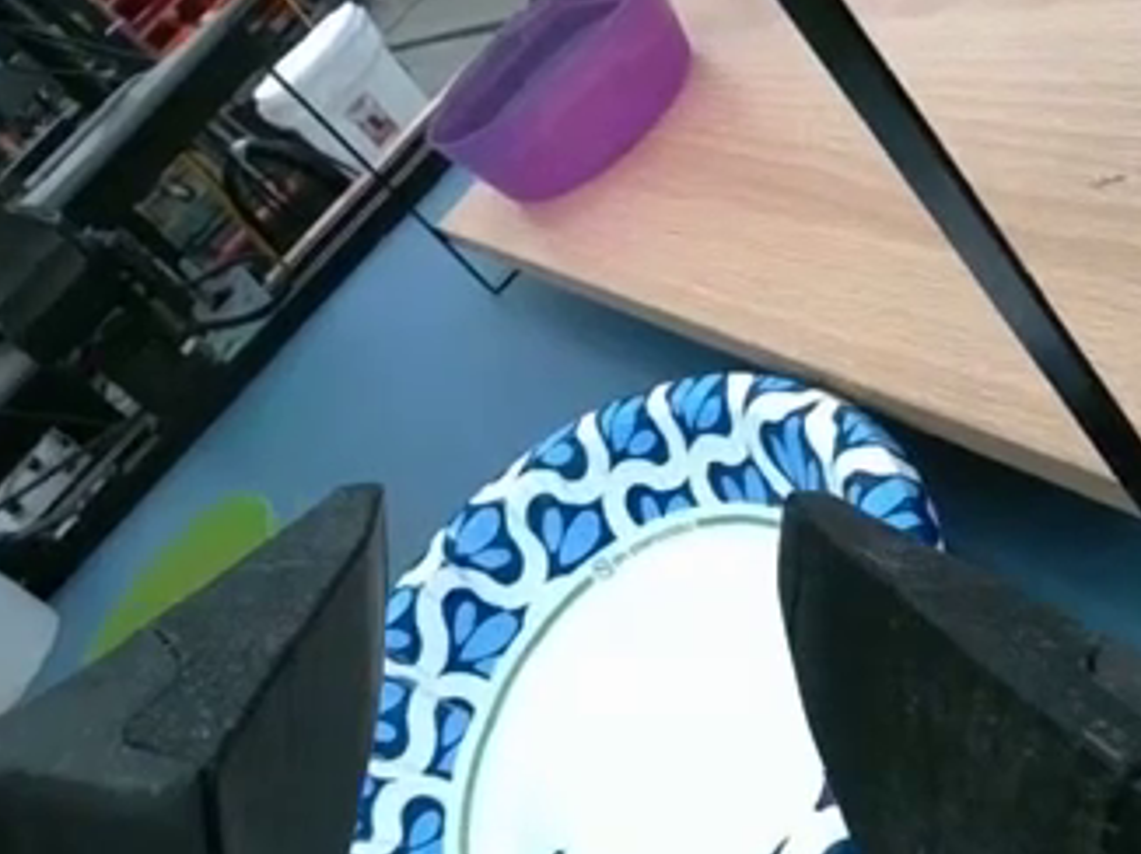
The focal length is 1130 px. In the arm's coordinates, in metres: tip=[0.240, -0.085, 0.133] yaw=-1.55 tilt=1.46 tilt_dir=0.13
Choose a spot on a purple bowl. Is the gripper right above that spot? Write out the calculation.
Purple bowl: at (558, 96)
Where the gripper would land: below the image
Offset right in the image ≈ -0.030 m
Offset up in the image ≈ 0.352 m
Image right, in the arm's axes = (cos(yaw), sin(yaw)) = (cos(-1.55), sin(-1.55)) = (0.021, -1.000)
Image up, in the arm's axes = (-sin(yaw), cos(yaw)) = (1.000, 0.021)
Move = offset right · image right + offset up · image up = -0.030 · (0.021, -1.000) + 0.352 · (1.000, 0.021) = (0.351, 0.037) m
New position = tip + move = (0.240, -0.085) + (0.351, 0.037) = (0.591, -0.048) m
Distance to move = √(0.351² + 0.037²) = 0.353 m
Lined up (within 0.02 m)? 0.353 ≥ 0.02, so no
